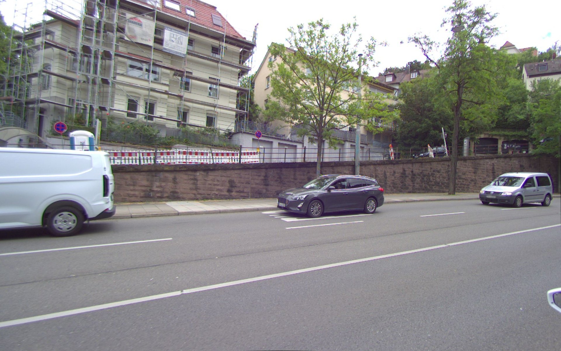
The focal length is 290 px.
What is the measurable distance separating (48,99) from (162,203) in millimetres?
15950

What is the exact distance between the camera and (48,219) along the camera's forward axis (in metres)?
6.50

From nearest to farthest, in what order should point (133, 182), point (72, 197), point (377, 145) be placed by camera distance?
point (72, 197)
point (133, 182)
point (377, 145)

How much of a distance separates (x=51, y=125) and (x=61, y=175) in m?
16.4

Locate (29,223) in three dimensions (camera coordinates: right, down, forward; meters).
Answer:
(-5.59, 0.96, 6.37)

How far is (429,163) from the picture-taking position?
951 inches

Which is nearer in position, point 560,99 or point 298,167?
point 298,167

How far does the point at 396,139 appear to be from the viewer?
1556 inches

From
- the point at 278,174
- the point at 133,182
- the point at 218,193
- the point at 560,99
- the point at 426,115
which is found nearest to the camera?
the point at 133,182

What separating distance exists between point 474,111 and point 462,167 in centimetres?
594

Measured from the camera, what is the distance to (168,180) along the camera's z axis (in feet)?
46.1

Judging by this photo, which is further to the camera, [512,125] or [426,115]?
[512,125]

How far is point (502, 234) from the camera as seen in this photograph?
7.71m

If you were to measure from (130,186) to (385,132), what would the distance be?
3438cm

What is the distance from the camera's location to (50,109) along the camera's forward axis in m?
21.6

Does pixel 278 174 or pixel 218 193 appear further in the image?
pixel 278 174

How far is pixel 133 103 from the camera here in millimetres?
27471

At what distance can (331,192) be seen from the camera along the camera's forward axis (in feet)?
35.3

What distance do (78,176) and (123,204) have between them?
4.62ft

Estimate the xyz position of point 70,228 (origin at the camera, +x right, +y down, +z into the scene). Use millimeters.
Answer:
(-4897, 1132, 6651)

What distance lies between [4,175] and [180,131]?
19.9 meters

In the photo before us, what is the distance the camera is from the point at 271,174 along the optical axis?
17.0m

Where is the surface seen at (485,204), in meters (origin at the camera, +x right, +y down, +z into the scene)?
(10.51, 1.33, 14.94)
